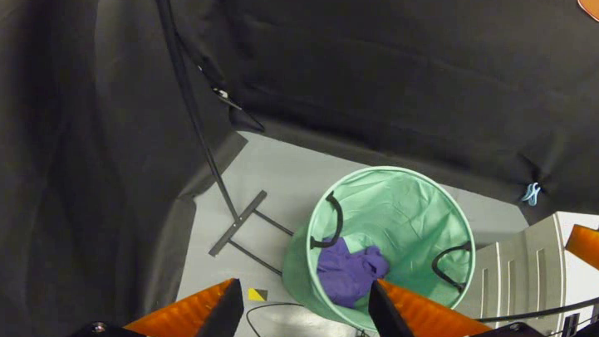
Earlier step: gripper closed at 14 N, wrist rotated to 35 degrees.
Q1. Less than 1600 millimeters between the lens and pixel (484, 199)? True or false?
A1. True.

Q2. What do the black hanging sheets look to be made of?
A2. Fabric or flexible sheeting

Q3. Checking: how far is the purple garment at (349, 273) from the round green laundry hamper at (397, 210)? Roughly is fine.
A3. ~327 millimeters.

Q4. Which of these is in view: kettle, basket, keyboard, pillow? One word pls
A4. Basket

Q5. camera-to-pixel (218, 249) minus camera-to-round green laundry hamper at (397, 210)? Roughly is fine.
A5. ~220 millimeters.

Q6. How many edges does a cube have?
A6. A cube has 12 edges.

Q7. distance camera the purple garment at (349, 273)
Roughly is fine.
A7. ~868 millimeters.

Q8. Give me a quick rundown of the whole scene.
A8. A round green hamper with dark handles sits on a grey floor with a crumpled purple cloth inside. Black fabric hangs around the area, and there's a white drawer-like unit on the right. Orange and black gripper fingers show at the bottom edge.

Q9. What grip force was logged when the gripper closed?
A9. The gripper closed at 14 N.

